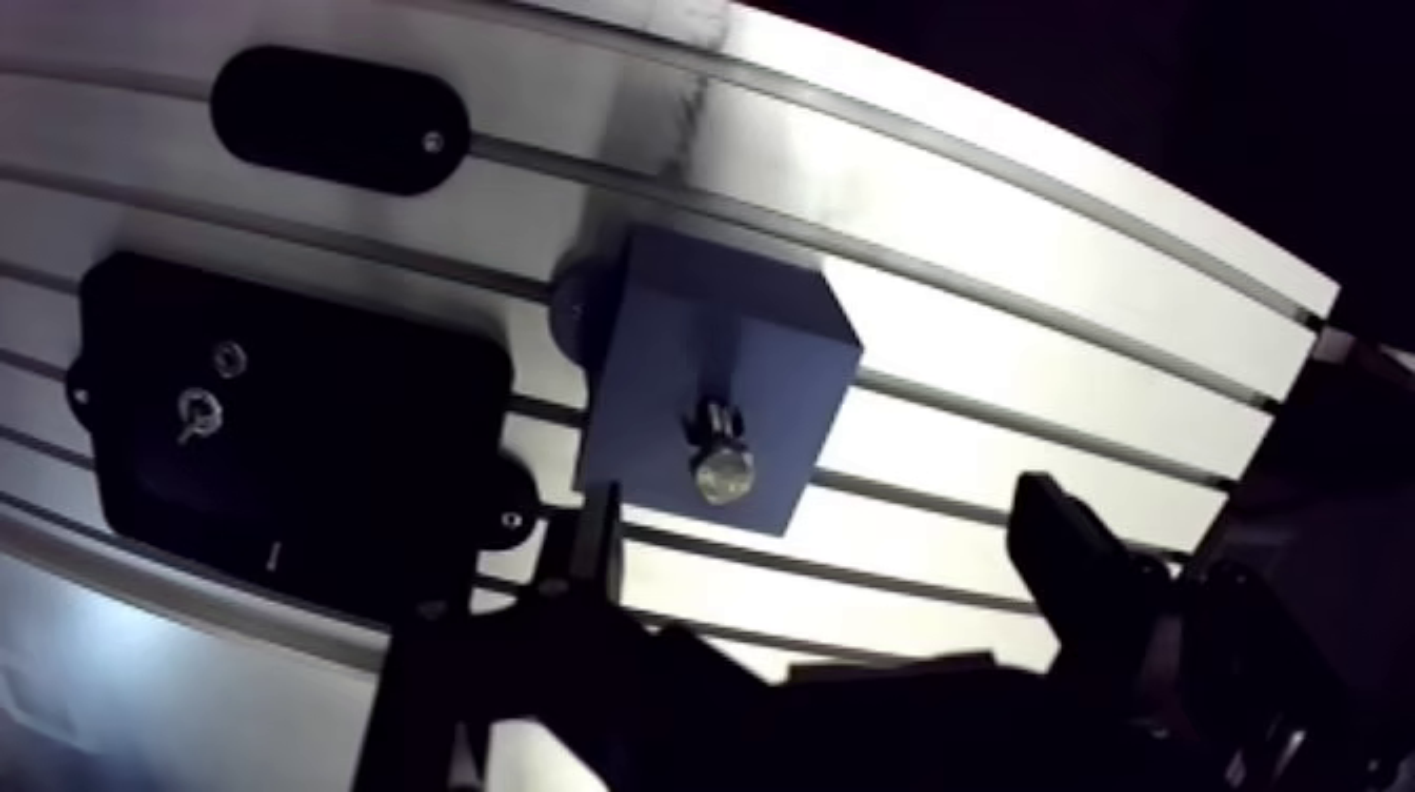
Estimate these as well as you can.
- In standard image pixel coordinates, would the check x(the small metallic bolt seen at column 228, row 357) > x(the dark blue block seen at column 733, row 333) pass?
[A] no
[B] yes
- A
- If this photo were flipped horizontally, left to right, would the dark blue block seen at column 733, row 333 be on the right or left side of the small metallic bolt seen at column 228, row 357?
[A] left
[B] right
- A
